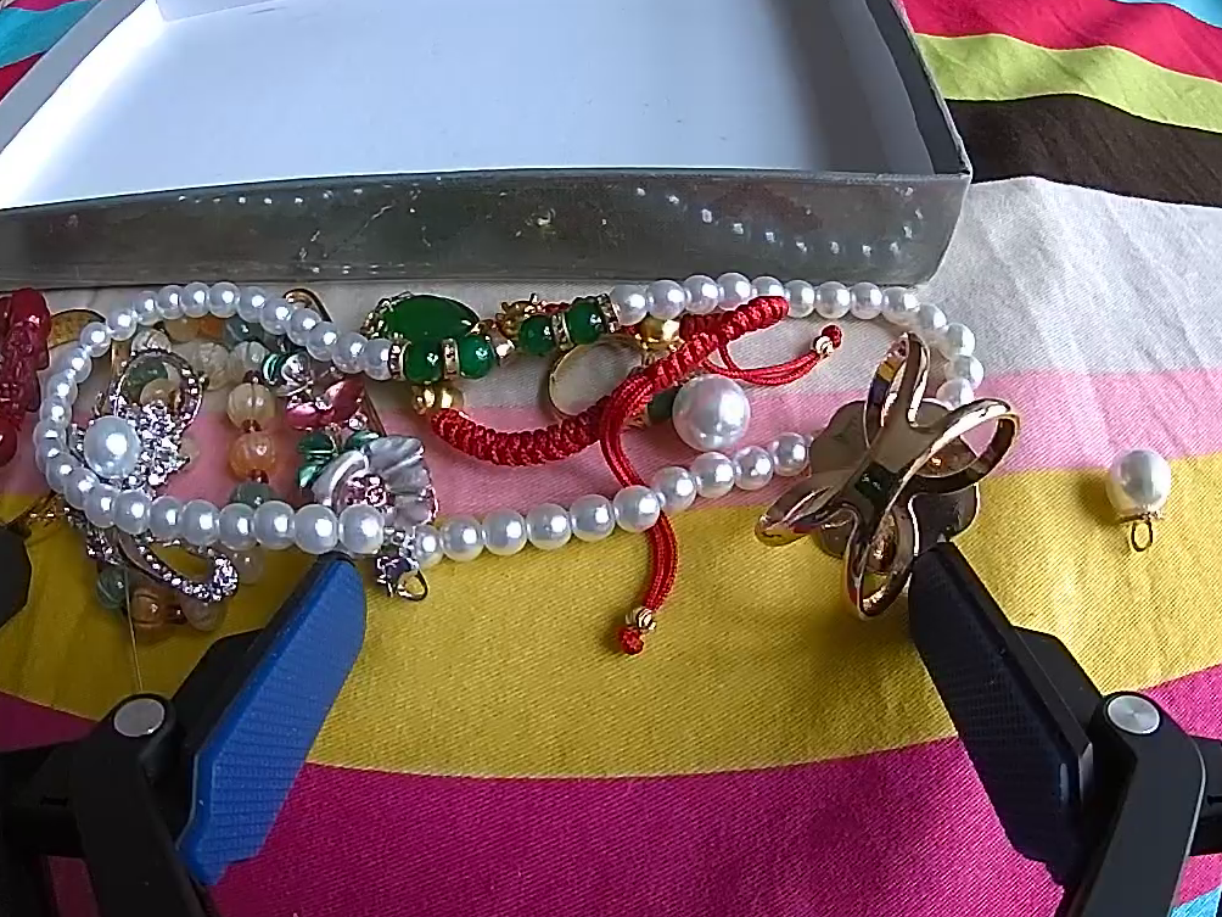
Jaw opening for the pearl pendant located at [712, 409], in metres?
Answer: Roughly 0.013 metres.
